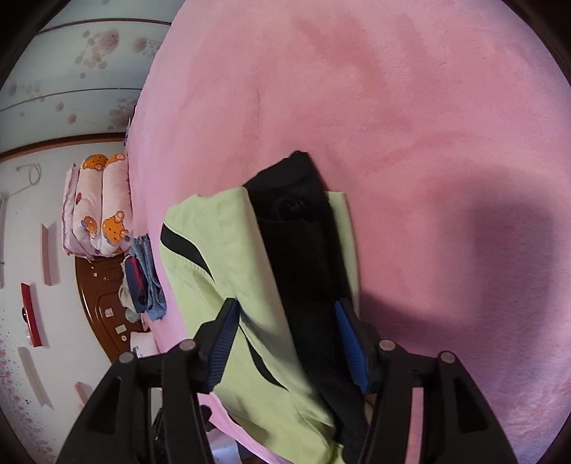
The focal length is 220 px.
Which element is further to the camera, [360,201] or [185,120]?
[185,120]

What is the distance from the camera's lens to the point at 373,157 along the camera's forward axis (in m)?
0.109

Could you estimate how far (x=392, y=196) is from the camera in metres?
0.106

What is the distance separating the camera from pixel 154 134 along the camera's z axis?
1.680 ft

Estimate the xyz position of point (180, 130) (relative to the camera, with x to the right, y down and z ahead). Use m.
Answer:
(-0.196, -0.212, 0.331)

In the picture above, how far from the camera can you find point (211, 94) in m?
0.237

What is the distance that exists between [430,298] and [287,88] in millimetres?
180

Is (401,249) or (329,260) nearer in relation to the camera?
(401,249)

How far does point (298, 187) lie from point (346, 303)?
3.10 inches

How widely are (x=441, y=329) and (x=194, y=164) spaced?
1.117 ft

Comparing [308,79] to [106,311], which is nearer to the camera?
[308,79]

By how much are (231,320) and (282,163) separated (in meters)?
0.110

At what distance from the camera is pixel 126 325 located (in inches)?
47.84

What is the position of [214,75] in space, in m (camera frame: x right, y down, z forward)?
(-0.102, -0.238, 0.228)

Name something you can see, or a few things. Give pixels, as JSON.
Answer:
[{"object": "black band", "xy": [303, 268]}]

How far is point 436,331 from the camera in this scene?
0.314 feet

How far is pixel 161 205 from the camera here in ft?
1.508

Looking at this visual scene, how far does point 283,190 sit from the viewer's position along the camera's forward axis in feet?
0.476
